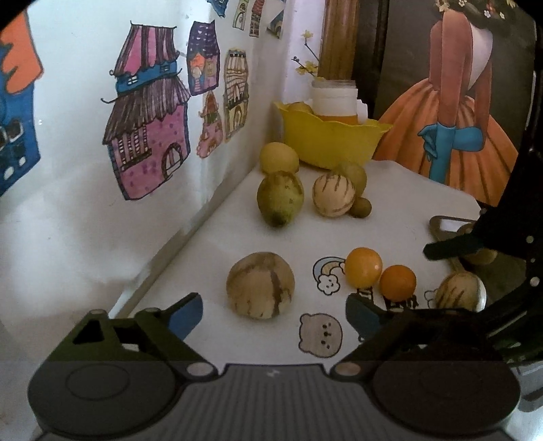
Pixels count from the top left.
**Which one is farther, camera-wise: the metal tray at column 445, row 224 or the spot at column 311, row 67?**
The spot at column 311, row 67, it's more distant.

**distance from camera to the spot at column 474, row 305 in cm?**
Its depth is about 15.2 cm.

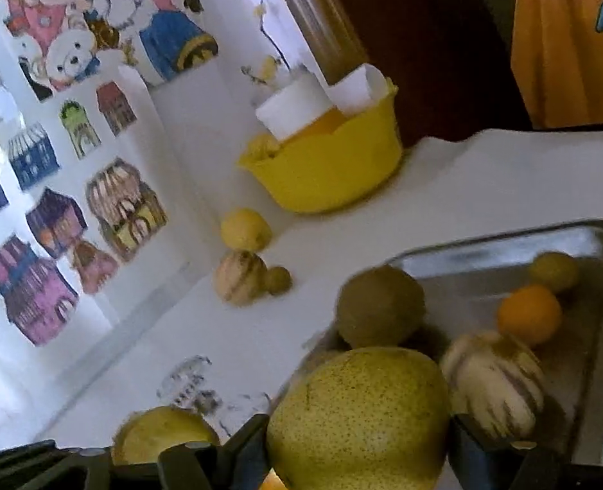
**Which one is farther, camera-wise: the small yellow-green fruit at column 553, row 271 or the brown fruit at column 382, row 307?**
The brown fruit, it's more distant.

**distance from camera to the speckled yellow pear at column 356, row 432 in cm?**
Its depth is about 11.1 cm.

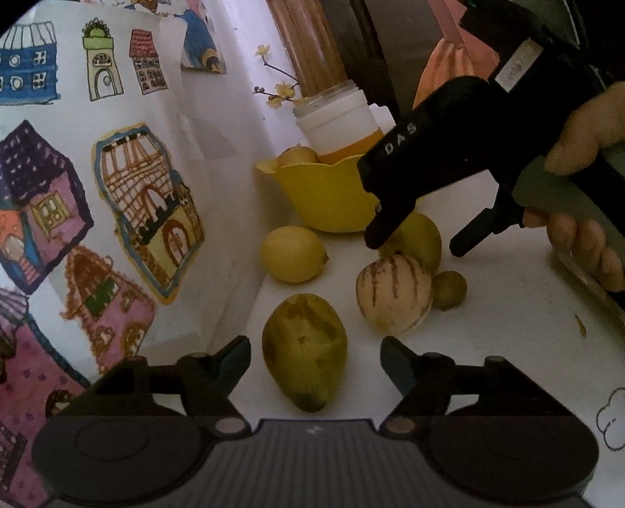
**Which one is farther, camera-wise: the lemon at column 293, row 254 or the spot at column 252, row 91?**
The spot at column 252, row 91, it's more distant.

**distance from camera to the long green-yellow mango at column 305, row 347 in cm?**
Its depth is about 14.7 cm.

